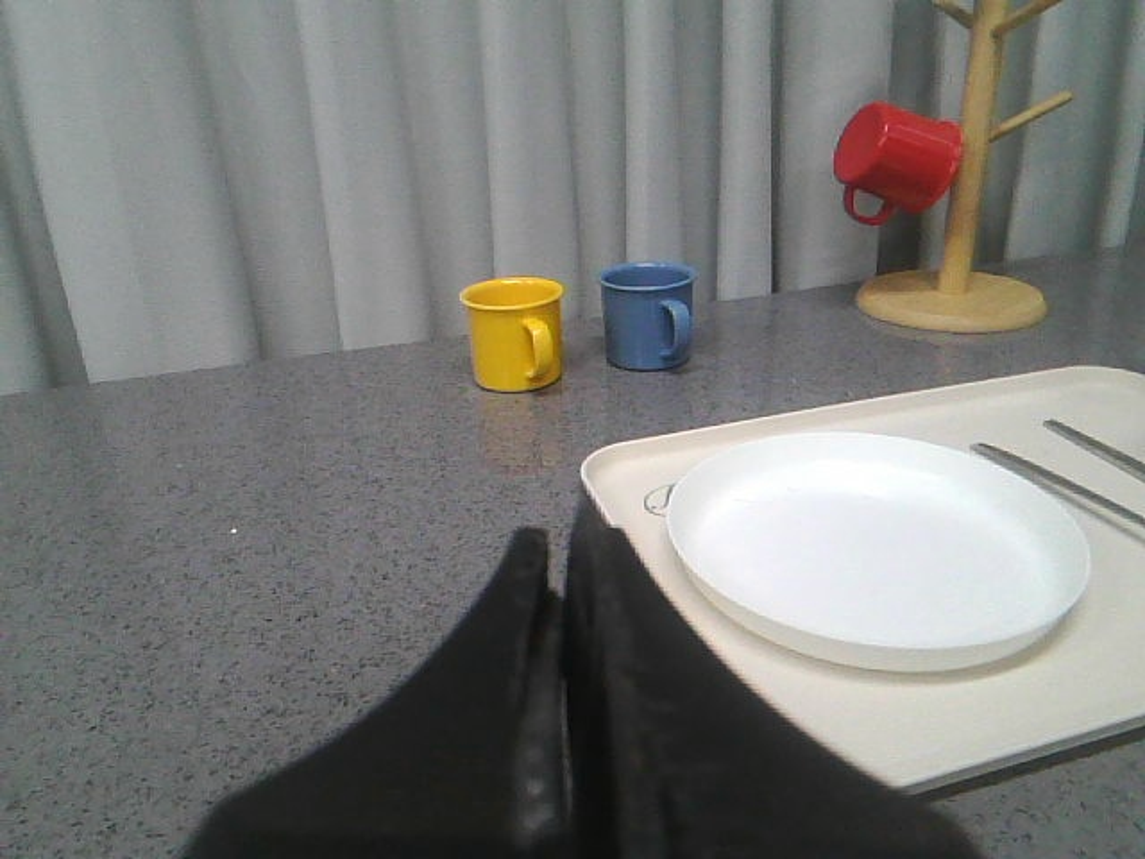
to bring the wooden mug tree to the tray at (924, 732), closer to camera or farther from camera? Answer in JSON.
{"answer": "closer"}
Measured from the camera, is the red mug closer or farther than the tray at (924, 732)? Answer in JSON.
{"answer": "farther"}
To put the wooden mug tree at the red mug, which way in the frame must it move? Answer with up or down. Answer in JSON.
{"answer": "up"}
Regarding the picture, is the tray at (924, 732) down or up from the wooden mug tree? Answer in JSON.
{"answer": "down"}
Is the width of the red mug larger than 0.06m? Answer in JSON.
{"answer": true}
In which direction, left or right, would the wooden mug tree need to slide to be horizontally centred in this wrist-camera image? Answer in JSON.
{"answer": "left"}
